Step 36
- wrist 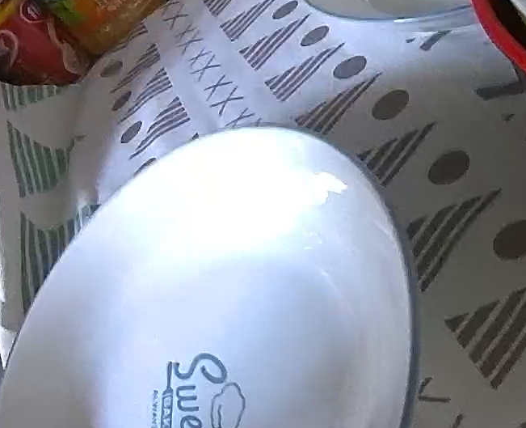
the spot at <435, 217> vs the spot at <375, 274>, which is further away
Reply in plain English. The spot at <435, 217>, it's more distant.
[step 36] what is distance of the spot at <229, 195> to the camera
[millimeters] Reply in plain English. I'd estimate 214 millimetres.
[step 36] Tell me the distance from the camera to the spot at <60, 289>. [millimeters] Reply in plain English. 237 millimetres, roughly.
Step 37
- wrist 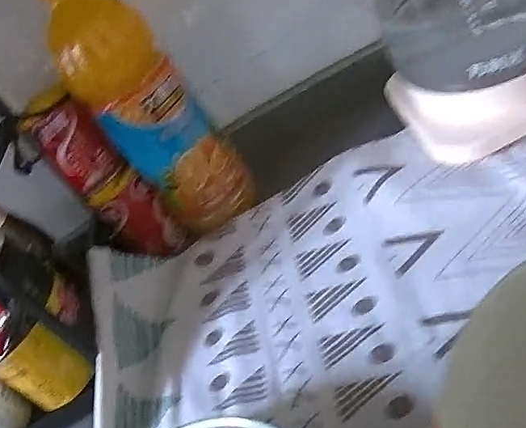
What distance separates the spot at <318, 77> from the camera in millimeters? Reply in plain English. Roughly 594 millimetres from the viewpoint.
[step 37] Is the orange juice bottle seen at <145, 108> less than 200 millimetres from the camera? No
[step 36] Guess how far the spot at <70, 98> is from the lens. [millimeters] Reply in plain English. 460 millimetres from the camera.
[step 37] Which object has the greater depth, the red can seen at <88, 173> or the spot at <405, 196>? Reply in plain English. The red can seen at <88, 173>.
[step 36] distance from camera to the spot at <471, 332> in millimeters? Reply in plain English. 192 millimetres.
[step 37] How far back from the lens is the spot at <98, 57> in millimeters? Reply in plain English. The spot at <98, 57> sits about 466 millimetres away.
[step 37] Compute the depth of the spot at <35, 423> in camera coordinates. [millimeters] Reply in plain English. About 500 millimetres.
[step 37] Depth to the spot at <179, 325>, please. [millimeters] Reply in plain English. It's about 508 millimetres away.
